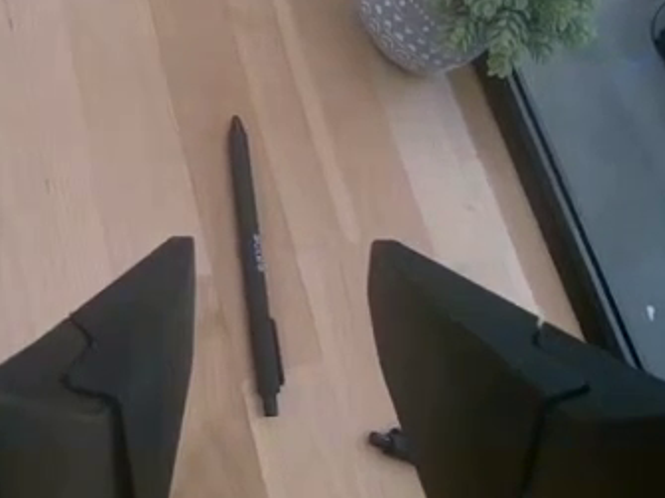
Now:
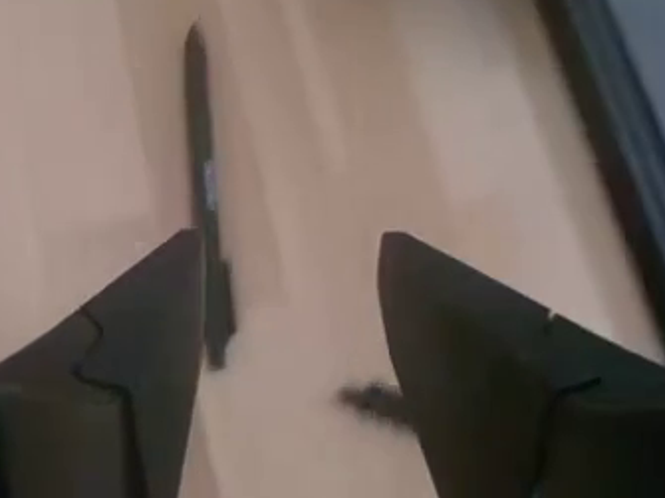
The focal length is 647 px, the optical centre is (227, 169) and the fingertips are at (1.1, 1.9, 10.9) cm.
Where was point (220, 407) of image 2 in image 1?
[273, 450]
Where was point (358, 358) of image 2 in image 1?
[379, 407]
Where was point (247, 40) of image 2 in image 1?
[275, 131]
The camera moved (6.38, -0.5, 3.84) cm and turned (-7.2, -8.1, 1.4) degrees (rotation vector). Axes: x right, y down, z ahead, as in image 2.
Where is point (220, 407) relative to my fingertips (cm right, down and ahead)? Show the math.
Match in image 1: (273, 450)
Lens distortion: small
Corrected for the turn = (273, 450) rotated by (7.2, 8.1, -1.4) degrees = (368, 360)
Parallax in x = 368 - 220 = 148 px
Pixels from centre = 368 - 227 = 141 px
Depth = (focal length * move right - pixels from centre * move ahead) / parallax = (647 * 6.38 - 141 * 3.84) / 148 = (4127.86 - 541.44) / 148 = 3586.42 / 148 = 24.2 cm
Right of the camera = (x - centre x) * depth / focal length = (220 - 227) * 24.2 / 647 = -0.3 cm
Down from the camera = (y - centre y) * depth / focal length = (407 - 169) * 24.2 / 647 = 8.9 cm
From the fingertips = (right, down, depth) - fingertips = (-0.3, 8.9, 24.2) - (1.1, 1.9, 10.9) = (-1.4, 7.0, 13.3) cm
Would the fingertips close on that exact spot? no
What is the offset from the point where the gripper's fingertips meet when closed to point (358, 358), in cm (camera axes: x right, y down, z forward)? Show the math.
Match in image 1: (379, 407)
Lens distortion: small
Corrected for the turn = (379, 407) rotated by (7.2, 8.1, -1.4) degrees = (477, 322)
Parallax in x = 477 - 358 = 119 px
Pixels from centre = 477 - 227 = 250 px
Depth = (focal length * move right - pixels from centre * move ahead) / parallax = (647 * 6.38 - 250 * 3.84) / 119 = (4127.86 - 960) / 119 = 3167.86 / 119 = 26.6 cm
Right of the camera = (x - centre x) * depth / focal length = (358 - 227) * 26.6 / 647 = 5.4 cm
Down from the camera = (y - centre y) * depth / focal length = (358 - 169) * 26.6 / 647 = 7.8 cm
From the fingertips = (right, down, depth) - fingertips = (5.4, 7.8, 26.6) - (1.1, 1.9, 10.9) = (4.3, 5.9, 15.7) cm
Would the fingertips close on that exact spot? no
